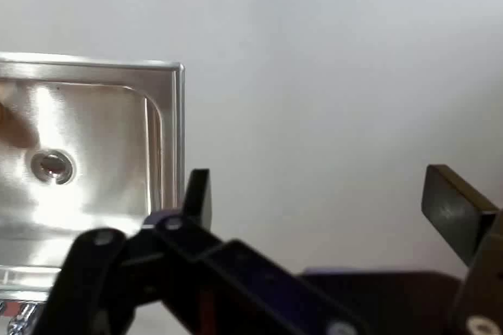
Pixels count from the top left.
the drain width (real)	6.9 cm.
camera-to-drain distance	67.7 cm.
